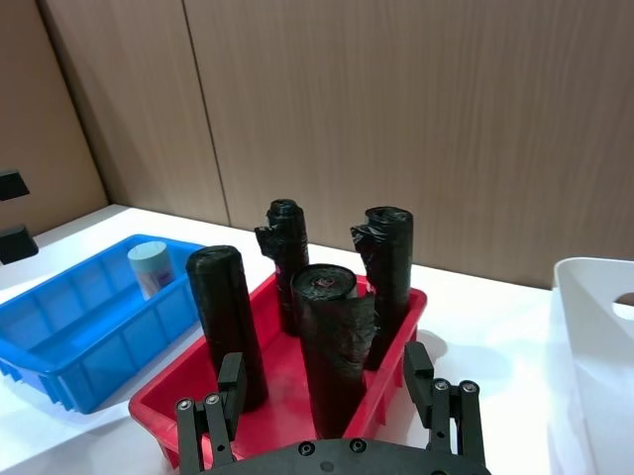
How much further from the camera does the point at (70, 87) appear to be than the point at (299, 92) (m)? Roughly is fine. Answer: ~0.27 m
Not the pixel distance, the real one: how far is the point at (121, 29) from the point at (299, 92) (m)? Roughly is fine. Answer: ~0.38 m
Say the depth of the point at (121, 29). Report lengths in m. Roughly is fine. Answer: ~0.68 m
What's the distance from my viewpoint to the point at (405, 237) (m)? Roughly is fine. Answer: ~0.34 m
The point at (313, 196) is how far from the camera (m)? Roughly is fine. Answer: ~0.63 m
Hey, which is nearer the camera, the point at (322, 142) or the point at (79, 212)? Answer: the point at (322, 142)
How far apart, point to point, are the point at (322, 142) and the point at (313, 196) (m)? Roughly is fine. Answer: ~0.09 m
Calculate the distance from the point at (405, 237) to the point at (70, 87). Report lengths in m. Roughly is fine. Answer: ~0.84 m
